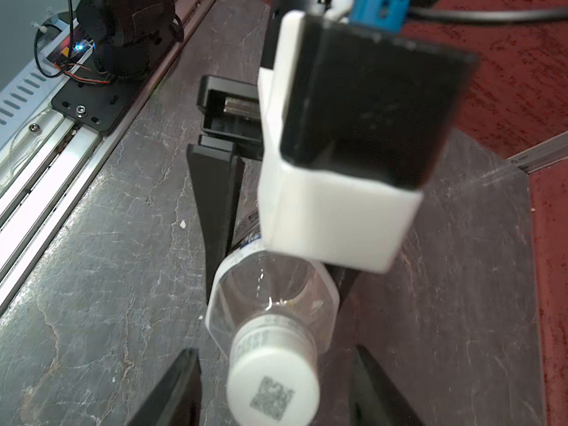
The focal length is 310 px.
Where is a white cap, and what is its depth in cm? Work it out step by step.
Location: (272, 392)
Edges: (228, 377), (317, 377)
Size in pixels = 317 − 228 = 89 px
Real size ≈ 2.6 cm
Depth = focal length × real size / size in pixels = 310 × 2.6 / 89 = 9.1 cm
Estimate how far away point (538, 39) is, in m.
0.512
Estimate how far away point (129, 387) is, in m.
0.308
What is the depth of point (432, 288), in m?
0.477
